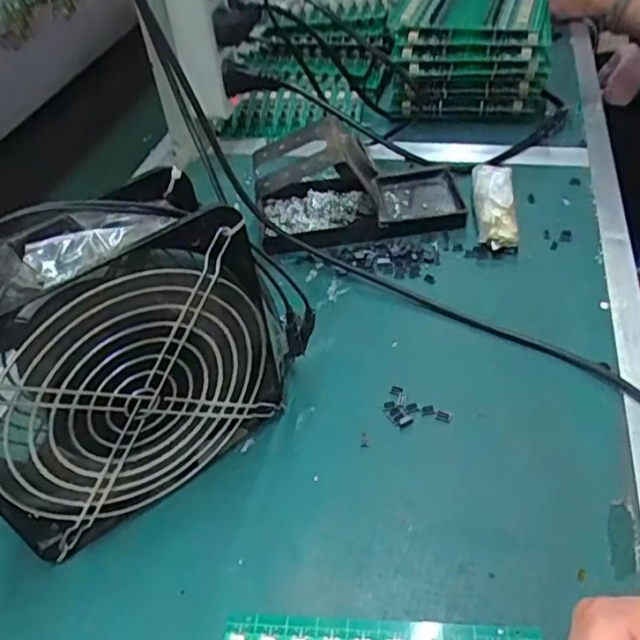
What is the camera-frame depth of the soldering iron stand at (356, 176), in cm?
47.7
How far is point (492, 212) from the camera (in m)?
0.462
